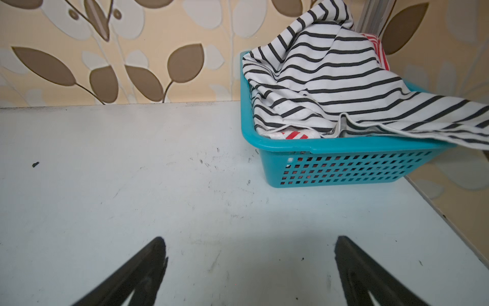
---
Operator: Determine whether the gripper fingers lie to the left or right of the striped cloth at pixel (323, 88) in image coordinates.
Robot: left
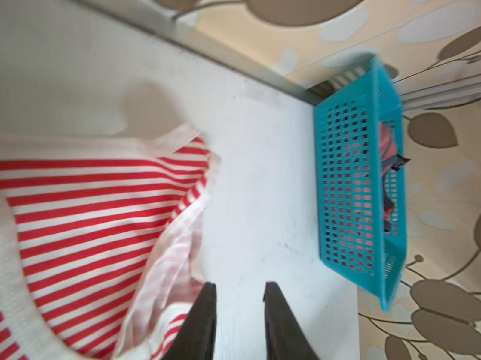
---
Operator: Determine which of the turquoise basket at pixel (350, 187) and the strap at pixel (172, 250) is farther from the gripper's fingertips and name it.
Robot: the turquoise basket
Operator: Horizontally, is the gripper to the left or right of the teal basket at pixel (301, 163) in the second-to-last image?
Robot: left
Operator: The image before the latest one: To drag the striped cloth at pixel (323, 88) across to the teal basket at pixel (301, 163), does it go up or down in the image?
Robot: down
